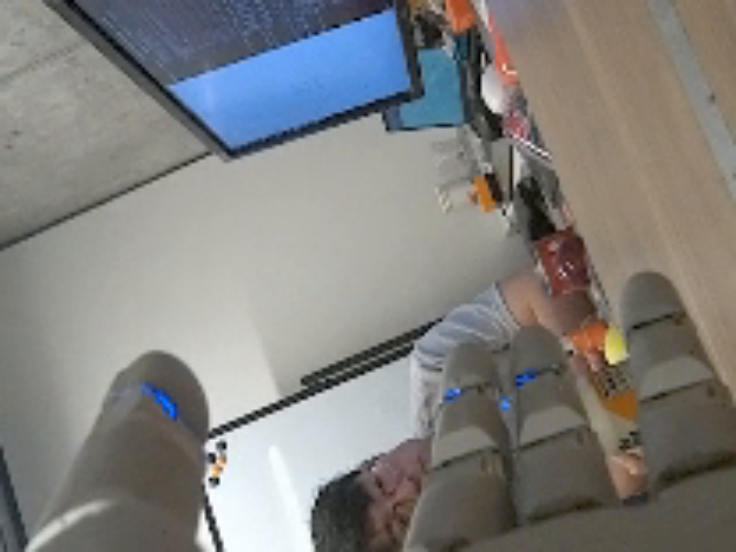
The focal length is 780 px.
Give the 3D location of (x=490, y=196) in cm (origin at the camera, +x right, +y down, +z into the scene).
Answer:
(32.4, -19.1, 211.3)

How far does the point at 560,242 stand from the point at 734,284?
1.847 feet

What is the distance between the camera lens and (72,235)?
252.6 cm

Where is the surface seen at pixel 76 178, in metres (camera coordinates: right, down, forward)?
(-0.859, -0.257, 2.316)

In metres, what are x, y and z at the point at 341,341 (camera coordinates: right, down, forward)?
(-0.083, 0.187, 2.370)

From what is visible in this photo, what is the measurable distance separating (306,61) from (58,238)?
1.673 meters

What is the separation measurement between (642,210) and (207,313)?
2154 mm

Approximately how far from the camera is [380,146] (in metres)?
2.431

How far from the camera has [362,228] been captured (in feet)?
7.893

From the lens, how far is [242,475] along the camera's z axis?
6.714 feet

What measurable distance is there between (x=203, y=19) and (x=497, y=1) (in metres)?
0.512

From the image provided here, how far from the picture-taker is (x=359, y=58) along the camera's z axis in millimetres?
1175

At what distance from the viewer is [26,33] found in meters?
1.647

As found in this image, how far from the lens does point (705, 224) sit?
0.310m

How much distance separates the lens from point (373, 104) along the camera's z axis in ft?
4.450

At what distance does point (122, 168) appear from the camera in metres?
2.363
